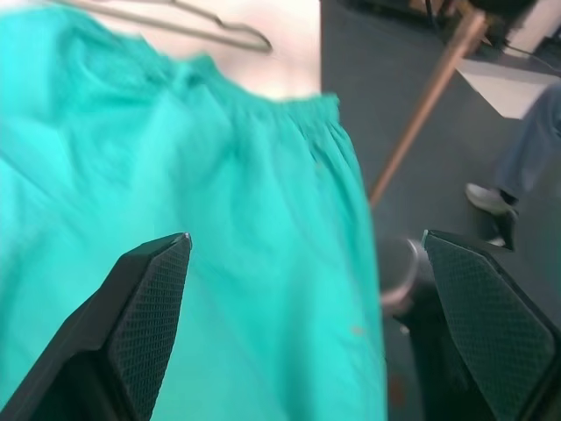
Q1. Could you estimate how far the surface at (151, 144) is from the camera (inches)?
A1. 7.9

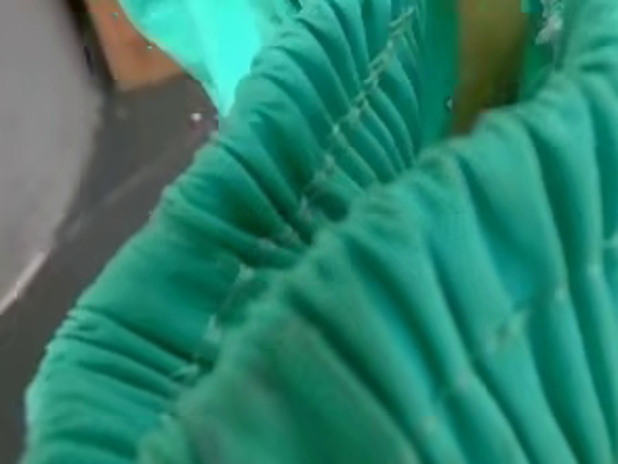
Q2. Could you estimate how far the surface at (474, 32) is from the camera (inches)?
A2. 3.9

